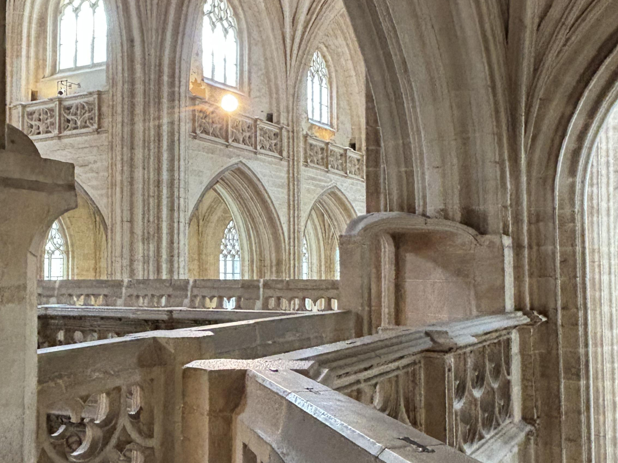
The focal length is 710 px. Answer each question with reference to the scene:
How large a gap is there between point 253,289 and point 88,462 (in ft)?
20.4

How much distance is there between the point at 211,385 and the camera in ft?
7.88

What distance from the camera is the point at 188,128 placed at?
42.6 feet

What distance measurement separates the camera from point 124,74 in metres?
12.4

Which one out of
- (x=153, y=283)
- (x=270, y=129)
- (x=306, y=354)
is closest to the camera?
(x=306, y=354)

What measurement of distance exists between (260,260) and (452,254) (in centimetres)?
1028

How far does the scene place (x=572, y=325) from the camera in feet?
22.2

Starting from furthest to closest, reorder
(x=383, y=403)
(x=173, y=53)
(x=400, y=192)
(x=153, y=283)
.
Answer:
(x=173, y=53)
(x=153, y=283)
(x=400, y=192)
(x=383, y=403)

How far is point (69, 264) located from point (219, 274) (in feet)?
14.0

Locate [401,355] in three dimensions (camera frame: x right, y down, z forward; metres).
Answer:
(0.43, 0.58, 3.33)

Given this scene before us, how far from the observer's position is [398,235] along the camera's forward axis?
19.7 feet

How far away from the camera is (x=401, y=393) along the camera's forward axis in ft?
11.2

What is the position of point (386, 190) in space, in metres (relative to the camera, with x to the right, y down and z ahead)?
(0.70, -0.37, 6.44)

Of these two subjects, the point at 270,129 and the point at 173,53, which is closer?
the point at 173,53

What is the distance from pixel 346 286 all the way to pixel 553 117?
2.47m

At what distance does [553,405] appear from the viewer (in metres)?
6.20

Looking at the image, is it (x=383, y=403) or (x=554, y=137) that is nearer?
(x=383, y=403)

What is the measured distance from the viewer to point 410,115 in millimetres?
6154

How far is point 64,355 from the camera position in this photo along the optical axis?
7.77ft

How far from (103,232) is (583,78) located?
13101mm

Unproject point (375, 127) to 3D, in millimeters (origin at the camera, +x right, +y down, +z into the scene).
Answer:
(618, -966, 6640)

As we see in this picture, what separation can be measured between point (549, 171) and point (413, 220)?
168 cm

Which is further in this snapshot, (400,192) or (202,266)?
(202,266)
